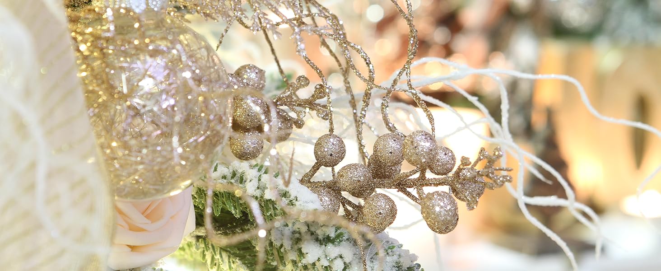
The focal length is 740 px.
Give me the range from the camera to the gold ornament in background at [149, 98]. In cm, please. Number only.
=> 29
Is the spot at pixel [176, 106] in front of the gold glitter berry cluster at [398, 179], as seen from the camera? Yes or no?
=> yes
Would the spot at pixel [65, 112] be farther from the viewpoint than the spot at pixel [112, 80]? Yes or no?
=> no
